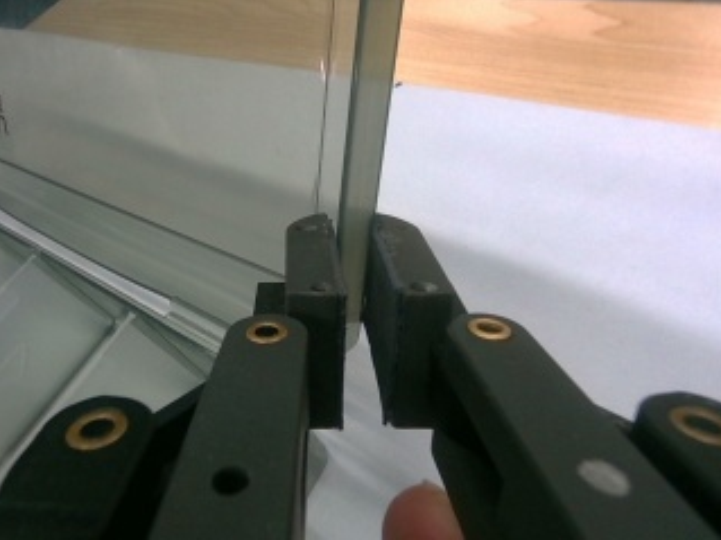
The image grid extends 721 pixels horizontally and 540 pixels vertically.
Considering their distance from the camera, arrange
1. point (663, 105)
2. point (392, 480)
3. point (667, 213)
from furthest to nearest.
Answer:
1. point (663, 105)
2. point (667, 213)
3. point (392, 480)

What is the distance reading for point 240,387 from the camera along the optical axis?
60mm

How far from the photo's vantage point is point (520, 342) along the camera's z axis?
7.2 centimetres

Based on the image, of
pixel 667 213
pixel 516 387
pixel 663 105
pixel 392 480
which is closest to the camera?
pixel 516 387

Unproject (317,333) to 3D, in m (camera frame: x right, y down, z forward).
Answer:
(-0.007, 0.010, 0.077)

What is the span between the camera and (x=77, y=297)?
0.496 ft

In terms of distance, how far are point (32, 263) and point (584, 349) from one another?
155 millimetres

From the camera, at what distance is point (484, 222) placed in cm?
16.3

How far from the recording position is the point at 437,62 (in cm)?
25.0

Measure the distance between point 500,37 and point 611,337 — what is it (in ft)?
0.579

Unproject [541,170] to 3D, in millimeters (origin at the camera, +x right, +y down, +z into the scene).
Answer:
(60, -33, 170)

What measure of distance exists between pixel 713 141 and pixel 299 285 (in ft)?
0.494

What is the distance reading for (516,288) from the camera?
5.80 inches

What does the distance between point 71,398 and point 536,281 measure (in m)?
0.153

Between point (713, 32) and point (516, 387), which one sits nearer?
point (516, 387)

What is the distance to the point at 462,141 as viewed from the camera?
0.185m

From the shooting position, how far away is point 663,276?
14.0cm

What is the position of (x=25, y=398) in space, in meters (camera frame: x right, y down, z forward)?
(-0.107, 0.041, 0.147)

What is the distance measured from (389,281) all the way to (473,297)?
0.231 feet

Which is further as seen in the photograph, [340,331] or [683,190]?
[683,190]

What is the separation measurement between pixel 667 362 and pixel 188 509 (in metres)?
0.123

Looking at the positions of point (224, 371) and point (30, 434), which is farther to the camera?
point (30, 434)

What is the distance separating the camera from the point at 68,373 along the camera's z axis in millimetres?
158
